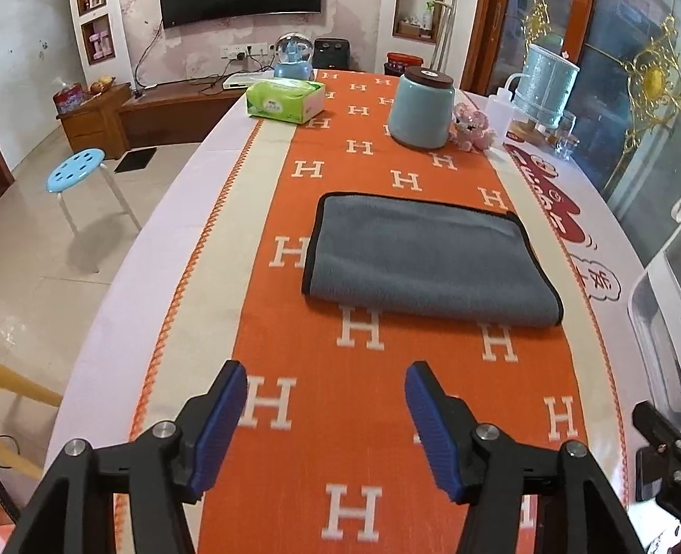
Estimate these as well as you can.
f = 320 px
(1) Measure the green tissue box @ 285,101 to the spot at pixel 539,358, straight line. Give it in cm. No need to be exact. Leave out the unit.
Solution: 58
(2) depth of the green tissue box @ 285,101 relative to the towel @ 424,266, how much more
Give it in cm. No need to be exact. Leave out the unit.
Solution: 20
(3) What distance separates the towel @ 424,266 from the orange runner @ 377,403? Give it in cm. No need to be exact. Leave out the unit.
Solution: 16
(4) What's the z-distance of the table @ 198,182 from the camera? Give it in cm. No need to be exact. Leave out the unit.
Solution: 44
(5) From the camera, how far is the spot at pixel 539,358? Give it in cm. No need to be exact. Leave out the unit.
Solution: 30
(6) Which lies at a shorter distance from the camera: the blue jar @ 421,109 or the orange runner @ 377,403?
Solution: orange runner
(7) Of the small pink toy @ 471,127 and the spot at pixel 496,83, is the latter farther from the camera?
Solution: yep
